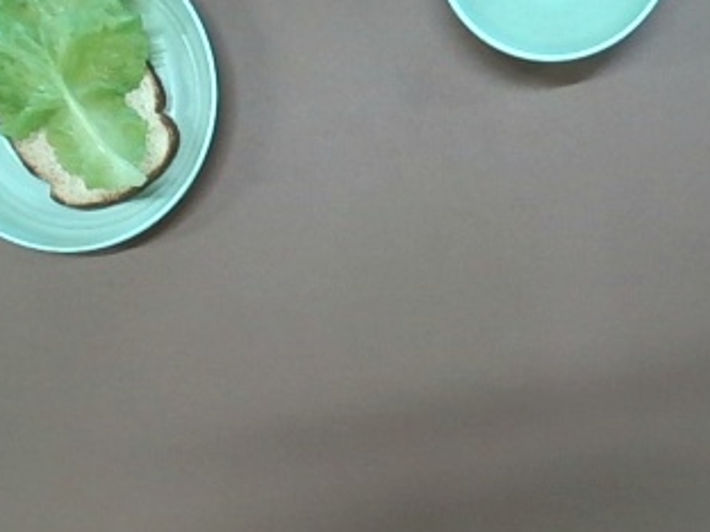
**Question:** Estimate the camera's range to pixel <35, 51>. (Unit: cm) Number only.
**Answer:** 55

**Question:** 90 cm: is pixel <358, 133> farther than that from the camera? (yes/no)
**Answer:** no

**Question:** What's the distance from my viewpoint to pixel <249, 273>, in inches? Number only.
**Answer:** 23

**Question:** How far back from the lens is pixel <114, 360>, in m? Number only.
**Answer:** 0.60

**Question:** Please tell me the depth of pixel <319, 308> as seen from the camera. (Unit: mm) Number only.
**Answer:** 576

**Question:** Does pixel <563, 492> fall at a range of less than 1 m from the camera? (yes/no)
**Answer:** yes

